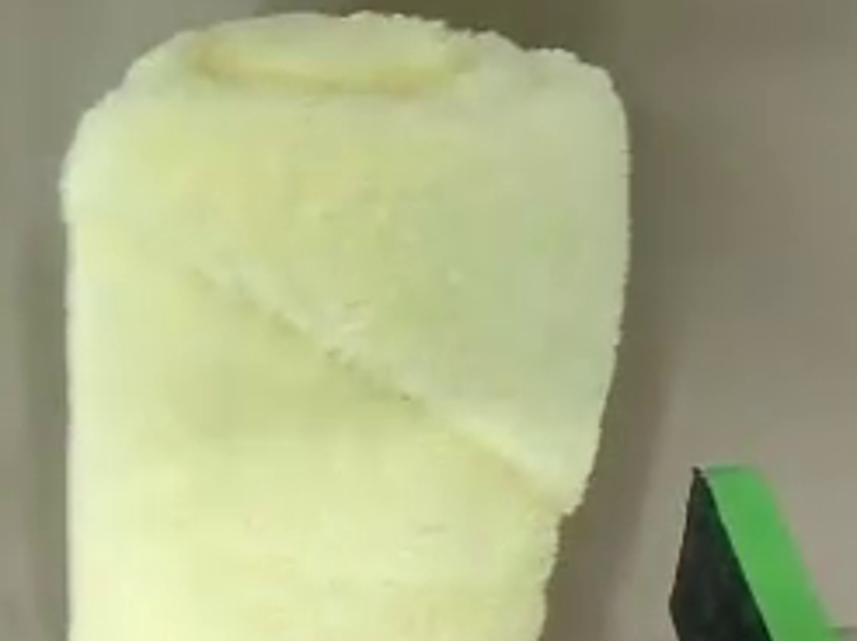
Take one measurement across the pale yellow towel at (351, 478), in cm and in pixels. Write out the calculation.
Physical size ≈ 7.5 cm
Endpoints: (68, 483), (591, 475)
Size in pixels = √((591 - 68)² + (483 - 475)²) = 523 px
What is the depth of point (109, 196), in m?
0.153
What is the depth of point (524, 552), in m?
0.172
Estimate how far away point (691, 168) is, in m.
0.202
